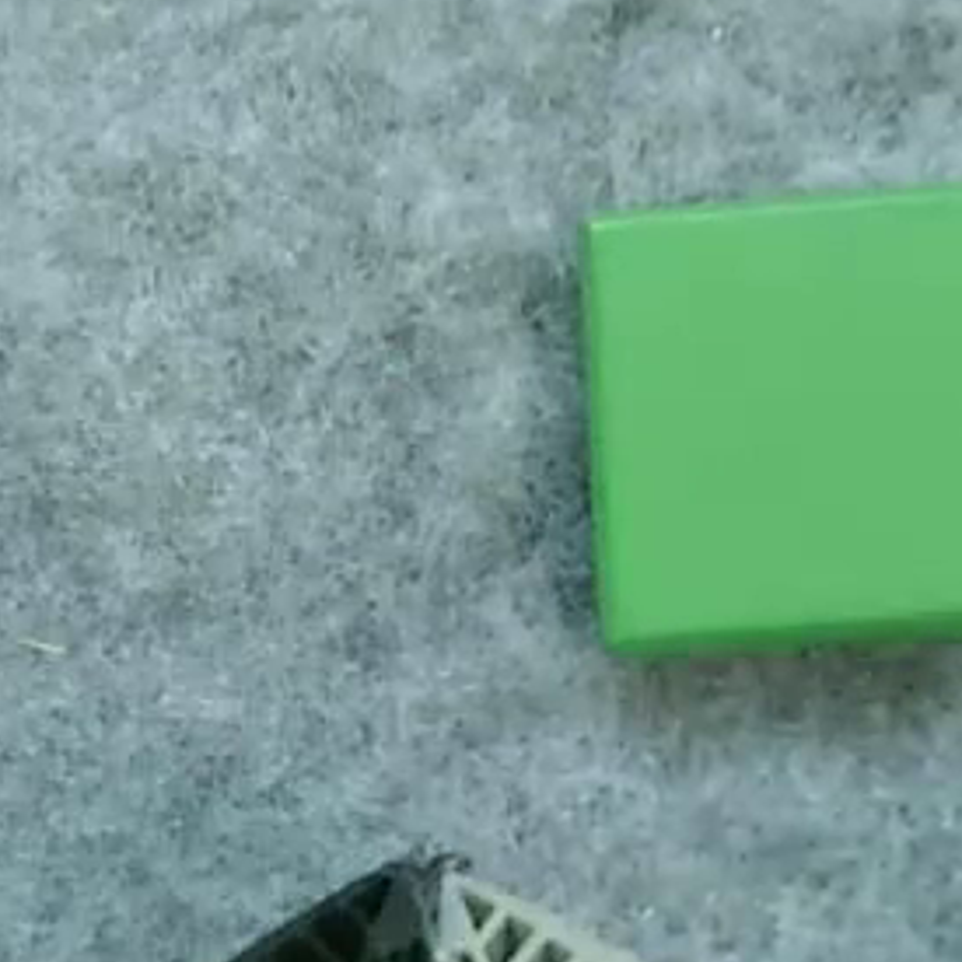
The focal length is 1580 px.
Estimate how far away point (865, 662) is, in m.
0.13
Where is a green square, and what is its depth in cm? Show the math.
Pixel: (820, 414)
Edge pixels: (804, 194), (829, 641)
Size in the image = √((829 − 804)² + (641 − 194)²) = 448 px
Actual size ≈ 3.5 cm
Depth = focal length × actual size ÷ size in the image = 1580 × 3.5 ÷ 448 = 12.3 cm
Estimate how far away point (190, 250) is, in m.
0.14
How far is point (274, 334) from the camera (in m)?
0.14
